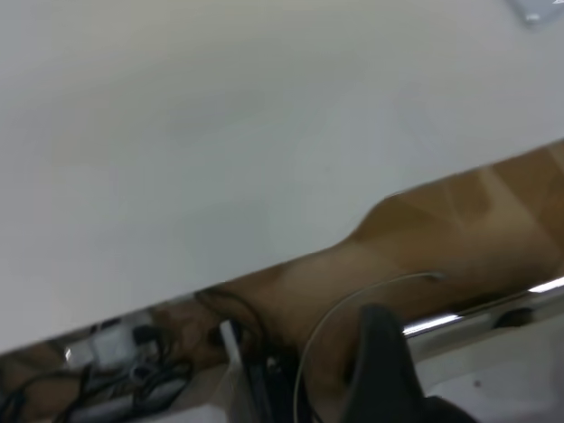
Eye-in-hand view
### Measure how far the spot at pixel (191, 55) and the spot at pixel (80, 295) are from each other.
[a] 138 mm
[b] 206 mm
b

### What depth would a depth sensor at the camera report for the spot at pixel (80, 295)?
[a] 865 mm
[b] 1756 mm
[c] 426 mm
c

### Report the depth value at the spot at pixel (236, 220).
[a] 852 mm
[b] 218 mm
[c] 431 mm
c

### Next, the distance between the spot at pixel (68, 143) and the spot at pixel (78, 239).
[a] 109 mm
[b] 77 mm
b

### From the viewpoint of this shot, is the spot at pixel (191, 55) under 1100 mm away?
[a] No
[b] Yes
b

### Is the spot at pixel (318, 273) less than 2100 mm out from the lens?
[a] No
[b] Yes
b

